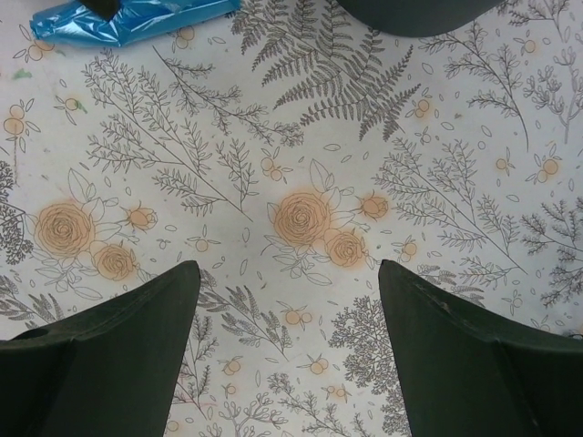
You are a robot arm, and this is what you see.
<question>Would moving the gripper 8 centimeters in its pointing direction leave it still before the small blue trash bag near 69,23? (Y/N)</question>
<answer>Y</answer>
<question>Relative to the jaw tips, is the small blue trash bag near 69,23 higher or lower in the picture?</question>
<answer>In the picture, the small blue trash bag near 69,23 appears higher than the jaw tips.</answer>
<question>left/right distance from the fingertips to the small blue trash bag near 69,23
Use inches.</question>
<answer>Looks like 5.5 inches to the left.</answer>
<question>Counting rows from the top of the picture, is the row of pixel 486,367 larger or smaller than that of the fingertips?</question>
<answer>The row number is larger for pixel 486,367.</answer>
